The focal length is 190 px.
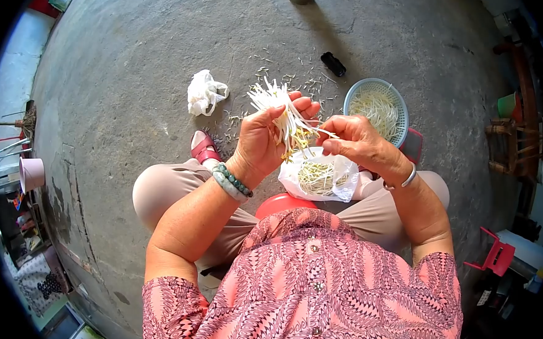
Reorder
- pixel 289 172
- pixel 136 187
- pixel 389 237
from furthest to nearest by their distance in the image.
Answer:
pixel 289 172 → pixel 389 237 → pixel 136 187

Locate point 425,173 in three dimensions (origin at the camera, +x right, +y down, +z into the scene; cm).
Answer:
(34.6, 1.5, 32.4)

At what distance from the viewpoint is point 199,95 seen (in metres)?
0.653

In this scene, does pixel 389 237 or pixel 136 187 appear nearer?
pixel 136 187

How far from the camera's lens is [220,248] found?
35.1 centimetres

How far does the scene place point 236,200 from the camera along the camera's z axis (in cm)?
26.6

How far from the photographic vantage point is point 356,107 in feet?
2.108

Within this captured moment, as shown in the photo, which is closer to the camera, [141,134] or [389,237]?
[389,237]

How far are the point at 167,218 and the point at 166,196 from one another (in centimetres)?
3.8

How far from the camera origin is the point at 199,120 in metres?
0.704

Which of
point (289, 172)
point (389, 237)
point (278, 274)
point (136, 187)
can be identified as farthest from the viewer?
point (289, 172)

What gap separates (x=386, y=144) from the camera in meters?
0.231

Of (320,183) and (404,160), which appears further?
(320,183)

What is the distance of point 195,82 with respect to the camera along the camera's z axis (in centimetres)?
65.5

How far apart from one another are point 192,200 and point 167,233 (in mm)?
64

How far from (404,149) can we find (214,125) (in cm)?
84.4

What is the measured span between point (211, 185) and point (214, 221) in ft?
0.171

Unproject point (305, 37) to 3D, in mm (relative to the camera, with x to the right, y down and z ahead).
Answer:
(142, -555, 648)

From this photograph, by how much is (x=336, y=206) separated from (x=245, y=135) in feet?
1.954

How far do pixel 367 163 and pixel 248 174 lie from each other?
0.168 m

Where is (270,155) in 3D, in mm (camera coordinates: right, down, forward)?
(-1, -20, 273)

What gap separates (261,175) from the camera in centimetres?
27.7

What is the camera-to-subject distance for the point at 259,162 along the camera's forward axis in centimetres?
26.5
